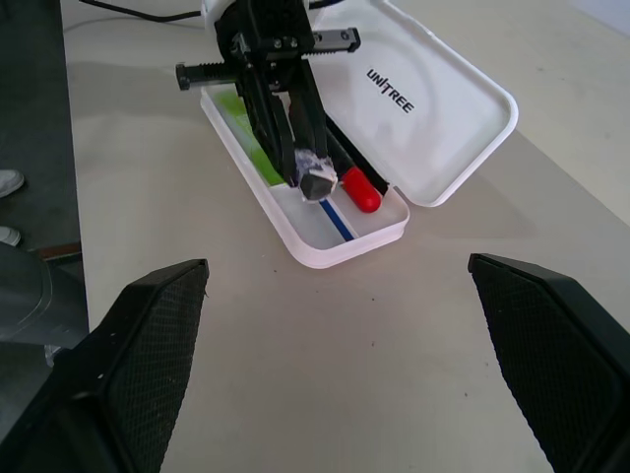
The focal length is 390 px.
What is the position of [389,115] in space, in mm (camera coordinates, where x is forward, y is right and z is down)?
(285, 58, -89)

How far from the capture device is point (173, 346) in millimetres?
77

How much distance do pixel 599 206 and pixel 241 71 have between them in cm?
31.0

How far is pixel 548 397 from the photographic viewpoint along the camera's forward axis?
2.74 inches

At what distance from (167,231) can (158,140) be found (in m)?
0.090

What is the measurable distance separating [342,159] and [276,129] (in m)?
0.078

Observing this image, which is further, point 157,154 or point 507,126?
point 157,154

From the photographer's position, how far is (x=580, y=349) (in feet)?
0.204

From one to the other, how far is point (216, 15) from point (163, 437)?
0.224m

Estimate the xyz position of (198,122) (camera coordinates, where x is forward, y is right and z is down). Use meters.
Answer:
(0.313, -0.091, -0.092)

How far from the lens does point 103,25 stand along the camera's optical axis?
0.388 m

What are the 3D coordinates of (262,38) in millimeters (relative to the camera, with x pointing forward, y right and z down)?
(196, -25, -100)

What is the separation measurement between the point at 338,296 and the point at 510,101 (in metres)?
0.156

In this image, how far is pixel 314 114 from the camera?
22.5cm

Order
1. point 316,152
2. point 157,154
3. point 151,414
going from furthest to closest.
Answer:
1. point 157,154
2. point 316,152
3. point 151,414

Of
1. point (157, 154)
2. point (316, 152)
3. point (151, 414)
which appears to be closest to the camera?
point (151, 414)

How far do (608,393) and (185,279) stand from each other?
7.8 cm

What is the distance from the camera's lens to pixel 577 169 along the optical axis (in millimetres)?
351

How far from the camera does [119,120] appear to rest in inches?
11.96

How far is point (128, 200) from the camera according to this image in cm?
25.6

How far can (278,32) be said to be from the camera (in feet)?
0.654

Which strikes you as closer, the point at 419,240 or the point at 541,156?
the point at 419,240
